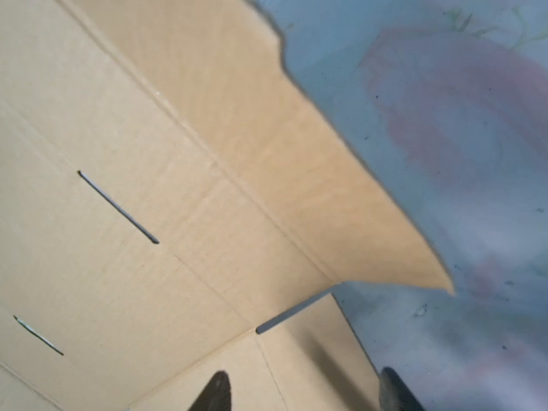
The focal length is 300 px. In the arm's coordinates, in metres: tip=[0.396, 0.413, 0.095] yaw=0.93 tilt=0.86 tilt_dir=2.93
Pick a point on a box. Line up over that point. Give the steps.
Box: at (159, 199)
Where the gripper would land: (325, 371)
Error right in the picture ≈ -0.043 m
Error up in the picture ≈ 0.058 m
Picture right, in the arm's axes = (cos(yaw), sin(yaw)) = (cos(0.93), sin(0.93)) = (0.598, 0.802)
Picture up, in the arm's axes = (-sin(yaw), cos(yaw)) = (-0.802, 0.598)
Move = error right · picture right + error up · picture up = -0.043 · (0.598, 0.802) + 0.058 · (-0.802, 0.598) = (-0.072, 0.000) m
Goal = tip + move = (0.396, 0.413) + (-0.072, 0.000) = (0.324, 0.413) m
Length of the move = √((-0.072)² + 0.000²) = 0.072 m
Lined up before moving (within 0.02 m)? 0.072 ≥ 0.02, so no
